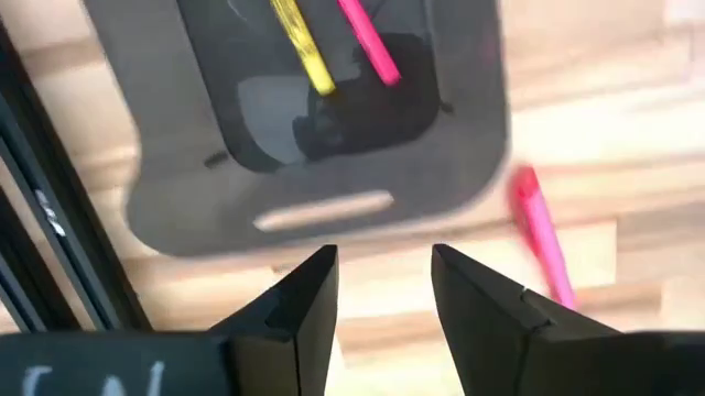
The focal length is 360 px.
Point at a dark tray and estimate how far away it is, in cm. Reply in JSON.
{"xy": [165, 165], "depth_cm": 20.8}
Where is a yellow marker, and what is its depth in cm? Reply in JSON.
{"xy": [300, 43], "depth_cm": 17.6}
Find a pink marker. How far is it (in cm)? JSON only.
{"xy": [367, 42], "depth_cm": 17.4}
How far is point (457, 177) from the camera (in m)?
0.20
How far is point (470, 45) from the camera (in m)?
0.18
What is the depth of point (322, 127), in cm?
19.5
